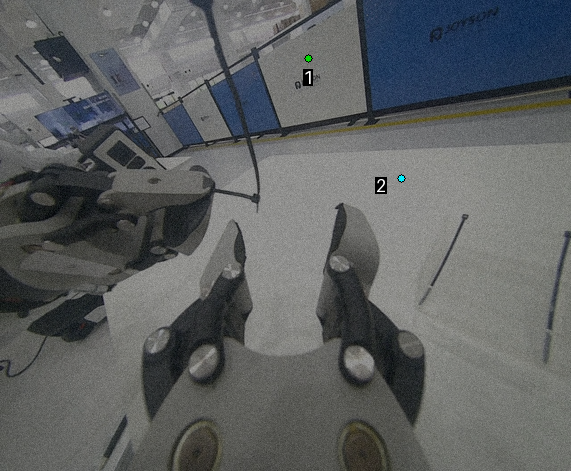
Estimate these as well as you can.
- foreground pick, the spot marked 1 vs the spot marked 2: The spot marked 2.
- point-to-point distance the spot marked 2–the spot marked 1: 244.4 cm.
